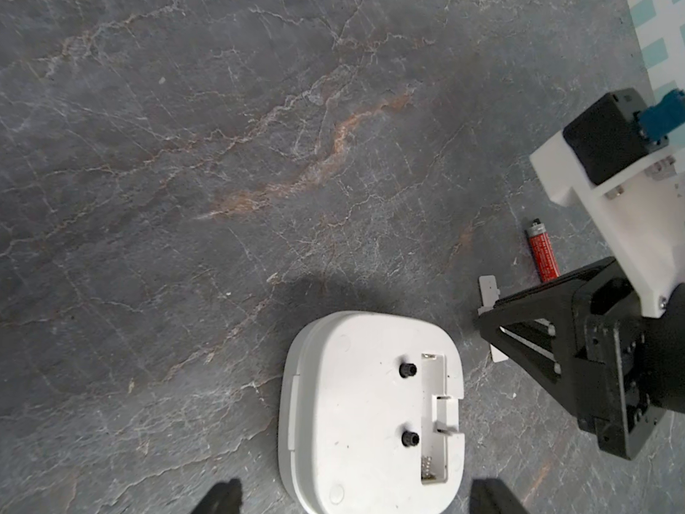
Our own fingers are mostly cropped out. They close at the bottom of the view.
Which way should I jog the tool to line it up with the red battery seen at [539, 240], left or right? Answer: That's right.
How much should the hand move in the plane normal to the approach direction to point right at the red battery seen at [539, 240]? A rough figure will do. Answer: It's 15 cm to the right and 4 cm down.
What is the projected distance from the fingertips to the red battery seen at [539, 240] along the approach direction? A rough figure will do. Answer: That'd be 24 cm.
